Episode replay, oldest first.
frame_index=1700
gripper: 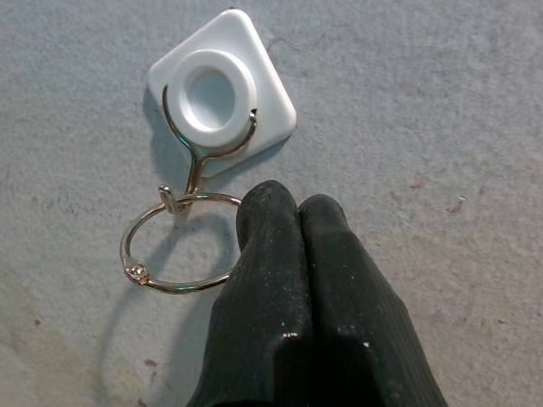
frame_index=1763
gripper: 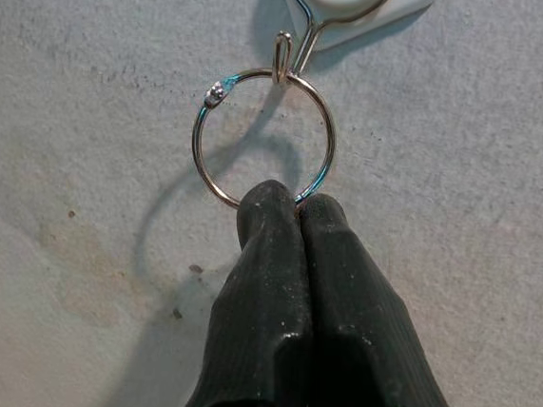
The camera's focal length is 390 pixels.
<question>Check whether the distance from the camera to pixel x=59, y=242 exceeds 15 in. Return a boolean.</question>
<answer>False</answer>
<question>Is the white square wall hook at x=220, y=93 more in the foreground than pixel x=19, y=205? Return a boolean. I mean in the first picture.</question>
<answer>True</answer>
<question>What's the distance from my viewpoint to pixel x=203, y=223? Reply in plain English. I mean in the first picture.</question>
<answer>The estimated depth of pixel x=203, y=223 from the camera is 5 in.</answer>
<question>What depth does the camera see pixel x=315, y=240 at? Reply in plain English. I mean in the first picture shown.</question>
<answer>Along the camera's viewing axis, pixel x=315, y=240 is 3 in out.</answer>
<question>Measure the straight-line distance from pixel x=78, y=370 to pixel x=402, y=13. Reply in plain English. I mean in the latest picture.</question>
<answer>Pixel x=78, y=370 and pixel x=402, y=13 sit about 8 in from each other.</answer>
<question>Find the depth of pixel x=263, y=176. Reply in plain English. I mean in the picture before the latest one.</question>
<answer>Relative to the camera, pixel x=263, y=176 sits at a depth of 5 in.</answer>
